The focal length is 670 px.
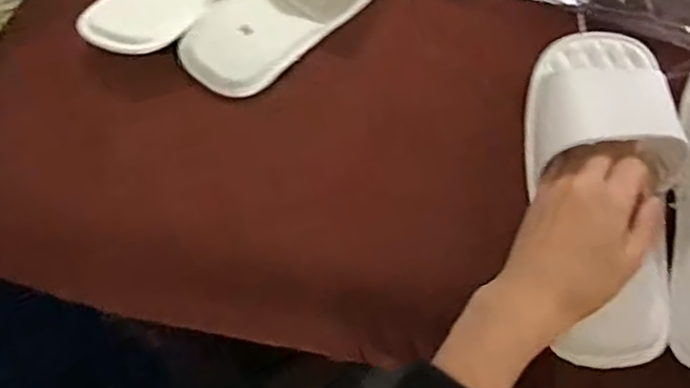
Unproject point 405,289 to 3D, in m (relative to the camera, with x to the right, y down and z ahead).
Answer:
(0.045, 0.069, 0.491)

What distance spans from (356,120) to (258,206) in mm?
96

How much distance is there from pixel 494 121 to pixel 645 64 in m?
0.129

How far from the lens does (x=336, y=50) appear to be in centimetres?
53.5

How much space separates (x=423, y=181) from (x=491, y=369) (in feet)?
0.556

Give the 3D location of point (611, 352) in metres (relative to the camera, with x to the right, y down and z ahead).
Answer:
(0.164, 0.098, 0.399)

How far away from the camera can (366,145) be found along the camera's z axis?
0.513 metres

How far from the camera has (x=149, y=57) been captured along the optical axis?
0.551 metres

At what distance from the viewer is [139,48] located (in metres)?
0.550

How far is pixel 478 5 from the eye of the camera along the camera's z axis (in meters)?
0.533

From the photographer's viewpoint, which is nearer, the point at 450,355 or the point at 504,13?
the point at 450,355

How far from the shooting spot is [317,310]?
1.646 feet

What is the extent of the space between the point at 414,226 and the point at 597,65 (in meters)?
0.185

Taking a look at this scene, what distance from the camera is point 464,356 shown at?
0.373m

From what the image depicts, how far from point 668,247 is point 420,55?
0.233m

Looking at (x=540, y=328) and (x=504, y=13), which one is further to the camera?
(x=504, y=13)

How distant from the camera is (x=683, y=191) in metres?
0.433

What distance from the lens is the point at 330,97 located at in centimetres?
52.7

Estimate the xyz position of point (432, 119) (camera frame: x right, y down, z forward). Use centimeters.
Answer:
(6.6, -5.6, 50.0)

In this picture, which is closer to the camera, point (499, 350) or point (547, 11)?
point (499, 350)

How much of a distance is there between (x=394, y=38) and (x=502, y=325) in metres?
0.255
